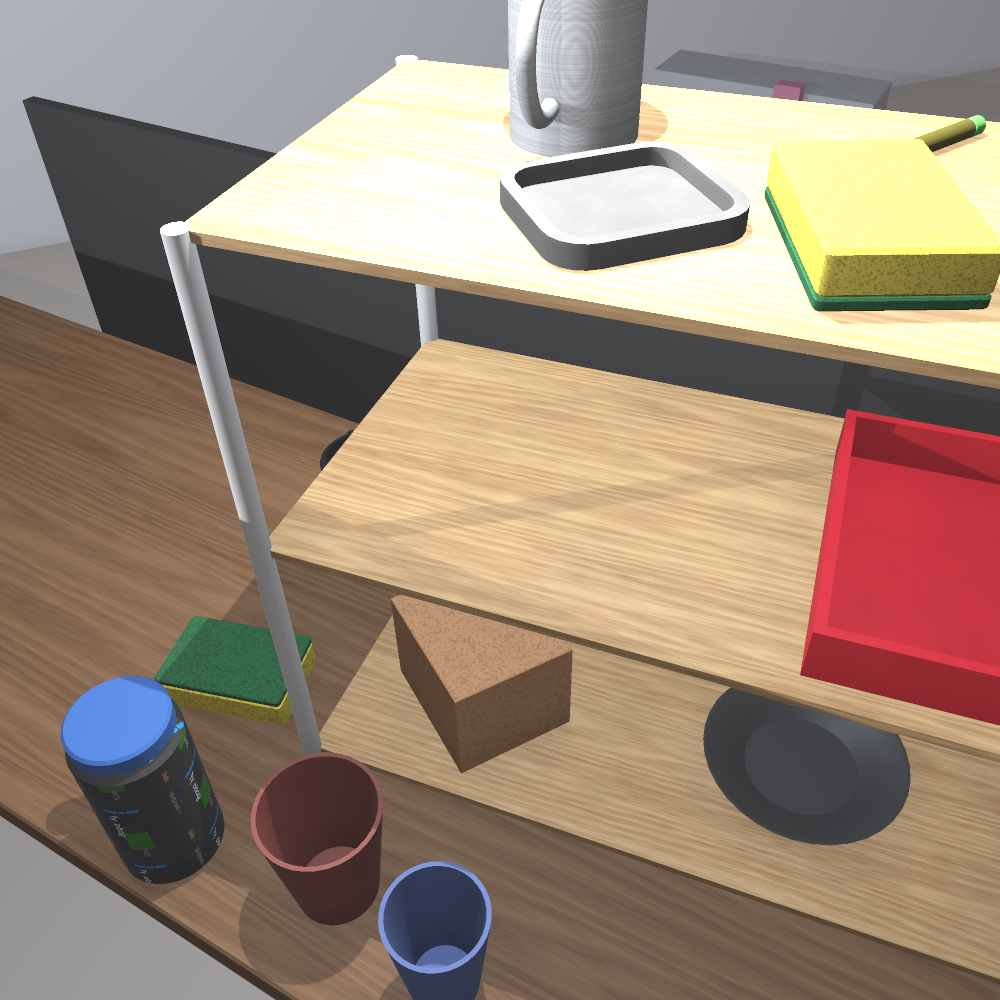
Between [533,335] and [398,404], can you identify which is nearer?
[398,404]

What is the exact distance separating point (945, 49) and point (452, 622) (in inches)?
165.02

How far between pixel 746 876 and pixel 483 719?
21.0 cm

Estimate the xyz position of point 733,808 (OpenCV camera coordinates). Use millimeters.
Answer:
(170, 225, 706)

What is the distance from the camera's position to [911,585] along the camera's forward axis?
57.0cm

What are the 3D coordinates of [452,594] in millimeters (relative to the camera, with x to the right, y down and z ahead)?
(-28, 56, 577)

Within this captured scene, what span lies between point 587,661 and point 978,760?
305 mm

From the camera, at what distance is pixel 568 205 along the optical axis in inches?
18.41

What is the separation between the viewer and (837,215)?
40.0 cm

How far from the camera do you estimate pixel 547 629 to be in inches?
21.90

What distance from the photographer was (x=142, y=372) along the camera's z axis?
115.4cm

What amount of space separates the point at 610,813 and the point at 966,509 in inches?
12.70

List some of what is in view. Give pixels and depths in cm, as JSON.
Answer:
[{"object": "jar", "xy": [143, 778], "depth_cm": 59.5}, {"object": "cup", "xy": [323, 830], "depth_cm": 68.0}]

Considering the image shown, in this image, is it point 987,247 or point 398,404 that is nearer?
point 987,247

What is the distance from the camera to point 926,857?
0.675 m

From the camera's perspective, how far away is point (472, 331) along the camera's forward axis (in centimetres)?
124.3

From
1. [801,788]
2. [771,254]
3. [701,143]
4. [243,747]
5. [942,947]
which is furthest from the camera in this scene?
[243,747]

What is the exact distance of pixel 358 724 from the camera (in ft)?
2.518
